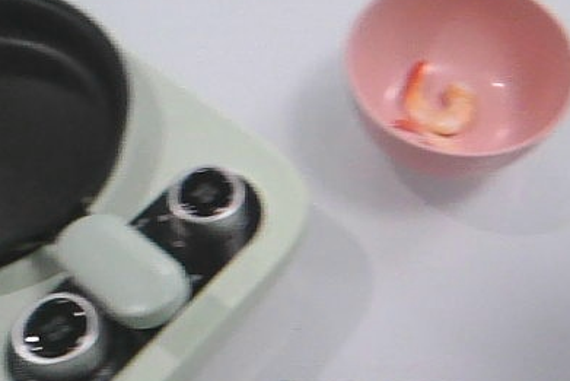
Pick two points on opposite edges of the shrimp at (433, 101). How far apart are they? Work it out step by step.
Actual size ≈ 4.6 cm
Edge pixels: (404, 92), (474, 114)
Size in the image = √((474 − 404)² + (114 − 92)²) = 73 px
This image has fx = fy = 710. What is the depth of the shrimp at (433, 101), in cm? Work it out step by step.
Distance from the camera = focal length × actual size ÷ size in the image = 710 × 4.6 ÷ 73 = 44.7 cm
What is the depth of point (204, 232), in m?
0.327
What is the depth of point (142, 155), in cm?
35.9
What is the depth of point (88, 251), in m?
0.290
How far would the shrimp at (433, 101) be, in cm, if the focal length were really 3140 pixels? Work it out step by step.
Distance from the camera = focal length × actual size ÷ size in the image = 3140 × 4.6 ÷ 73 = 197.9 cm
